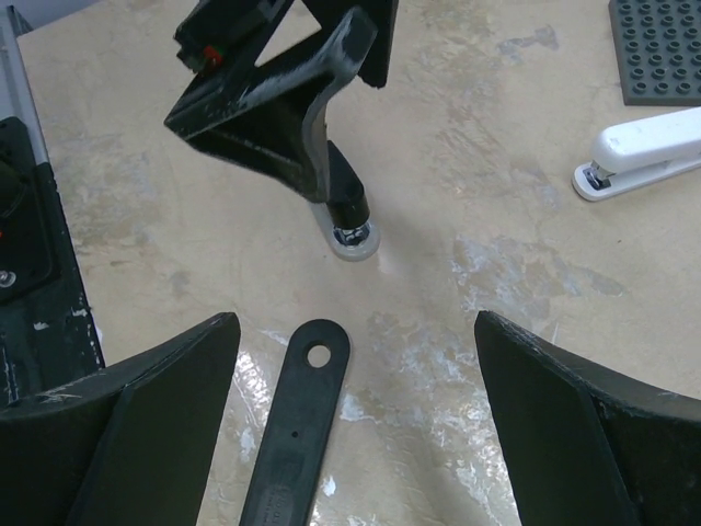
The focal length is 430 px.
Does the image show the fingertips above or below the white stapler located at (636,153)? below
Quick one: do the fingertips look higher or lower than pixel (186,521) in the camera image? higher
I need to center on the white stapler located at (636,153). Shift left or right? right
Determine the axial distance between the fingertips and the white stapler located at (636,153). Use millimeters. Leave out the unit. 149
